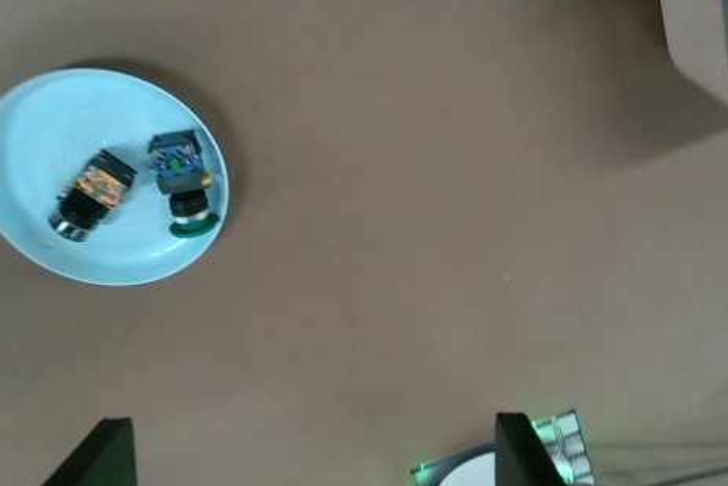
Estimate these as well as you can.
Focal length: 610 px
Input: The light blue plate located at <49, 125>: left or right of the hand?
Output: left
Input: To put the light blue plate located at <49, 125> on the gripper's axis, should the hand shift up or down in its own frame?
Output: up
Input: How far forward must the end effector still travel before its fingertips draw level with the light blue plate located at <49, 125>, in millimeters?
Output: 303 millimeters
